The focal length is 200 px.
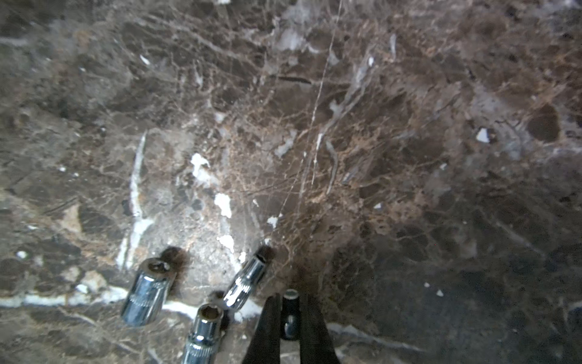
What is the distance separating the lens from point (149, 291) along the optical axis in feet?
0.32

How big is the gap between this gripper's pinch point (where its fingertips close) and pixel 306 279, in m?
0.02

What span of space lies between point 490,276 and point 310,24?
0.506ft

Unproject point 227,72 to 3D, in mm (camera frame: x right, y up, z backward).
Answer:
(-32, 56, -108)

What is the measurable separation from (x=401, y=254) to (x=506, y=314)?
6.3cm

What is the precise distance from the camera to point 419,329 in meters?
0.11

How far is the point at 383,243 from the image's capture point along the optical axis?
10.9cm

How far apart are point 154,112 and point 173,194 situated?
0.140ft

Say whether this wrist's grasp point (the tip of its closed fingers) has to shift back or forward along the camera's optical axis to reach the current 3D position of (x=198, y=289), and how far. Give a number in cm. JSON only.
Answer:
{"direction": "forward", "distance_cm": 1.9}

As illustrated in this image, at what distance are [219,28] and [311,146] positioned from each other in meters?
0.07

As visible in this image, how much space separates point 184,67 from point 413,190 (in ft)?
0.44

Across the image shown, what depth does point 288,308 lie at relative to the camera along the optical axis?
93mm

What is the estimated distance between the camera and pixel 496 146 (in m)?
0.10

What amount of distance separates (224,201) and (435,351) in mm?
136

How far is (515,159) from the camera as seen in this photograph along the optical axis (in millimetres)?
104

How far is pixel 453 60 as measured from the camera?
0.10 meters

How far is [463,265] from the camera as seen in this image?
10.7 centimetres

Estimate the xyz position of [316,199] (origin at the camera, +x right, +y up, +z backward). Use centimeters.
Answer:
(1.5, -0.7, -10.9)

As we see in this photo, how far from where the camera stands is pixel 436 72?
4.11 inches

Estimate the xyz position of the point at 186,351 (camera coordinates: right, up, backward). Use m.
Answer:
(-0.050, -0.075, -0.100)

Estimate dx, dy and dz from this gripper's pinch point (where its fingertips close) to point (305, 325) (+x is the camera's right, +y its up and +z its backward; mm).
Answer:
(6, 4, 21)

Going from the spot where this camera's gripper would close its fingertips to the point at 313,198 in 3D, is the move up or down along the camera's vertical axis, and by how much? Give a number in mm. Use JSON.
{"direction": "up", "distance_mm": 44}
